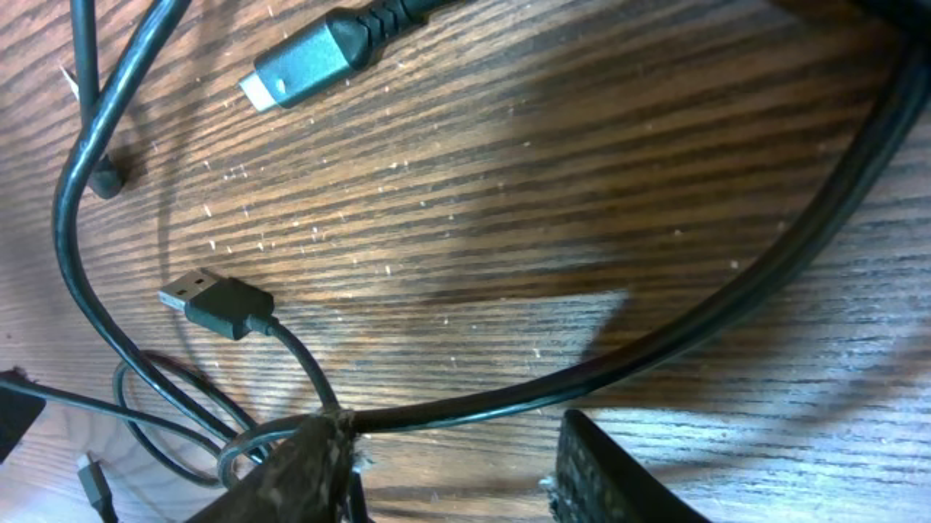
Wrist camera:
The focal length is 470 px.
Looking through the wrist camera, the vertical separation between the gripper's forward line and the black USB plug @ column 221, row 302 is 0.6 cm up.
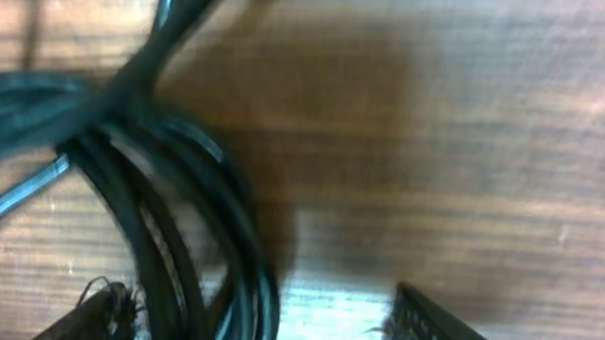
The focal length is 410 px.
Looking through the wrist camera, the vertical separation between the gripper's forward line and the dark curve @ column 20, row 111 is 4.2 cm up.
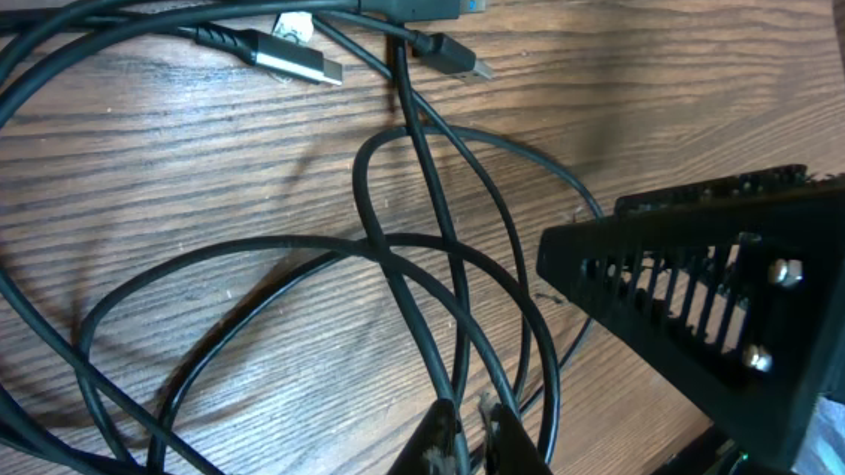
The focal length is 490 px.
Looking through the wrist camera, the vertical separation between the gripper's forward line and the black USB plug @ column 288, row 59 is 6.1 cm up.
